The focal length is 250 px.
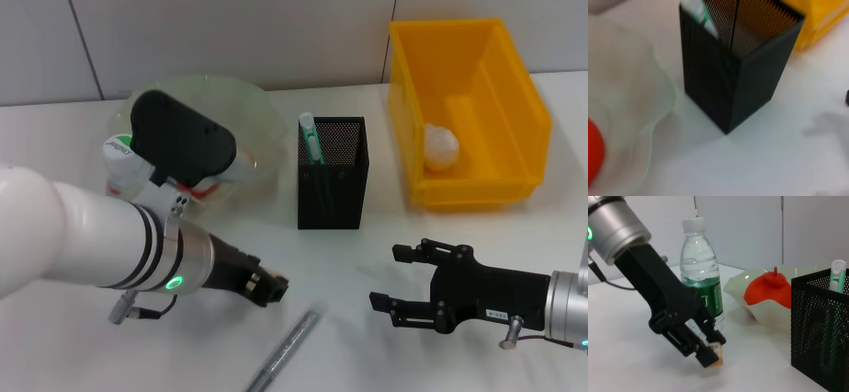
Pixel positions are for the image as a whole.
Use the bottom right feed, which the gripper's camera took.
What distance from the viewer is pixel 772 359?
321 millimetres

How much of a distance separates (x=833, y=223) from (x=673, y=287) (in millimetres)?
372

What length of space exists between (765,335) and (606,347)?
0.818ft

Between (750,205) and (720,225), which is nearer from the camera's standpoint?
(750,205)

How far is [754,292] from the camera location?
416 millimetres

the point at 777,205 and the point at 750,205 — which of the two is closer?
the point at 777,205

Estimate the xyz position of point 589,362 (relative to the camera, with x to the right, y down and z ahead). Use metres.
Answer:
(-0.189, 0.097, 0.357)

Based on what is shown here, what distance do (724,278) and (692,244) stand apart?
1.100 feet

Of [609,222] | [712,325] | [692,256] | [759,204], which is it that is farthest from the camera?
[759,204]

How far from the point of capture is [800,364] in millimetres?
288

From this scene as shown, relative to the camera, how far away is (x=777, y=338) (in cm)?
36.7

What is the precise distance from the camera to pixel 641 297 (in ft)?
1.97

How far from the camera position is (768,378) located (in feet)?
0.94

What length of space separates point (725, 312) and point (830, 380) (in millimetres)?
251

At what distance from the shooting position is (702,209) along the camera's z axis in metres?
0.85

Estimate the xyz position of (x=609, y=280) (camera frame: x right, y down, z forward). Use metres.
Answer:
(-0.360, -0.047, 0.799)

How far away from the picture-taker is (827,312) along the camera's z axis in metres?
0.23

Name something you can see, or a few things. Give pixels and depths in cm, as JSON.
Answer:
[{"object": "bottle", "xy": [700, 277], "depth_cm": 36.3}, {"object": "small tan eraser", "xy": [720, 356], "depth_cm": 28.0}, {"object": "orange", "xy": [769, 292], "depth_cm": 41.3}]
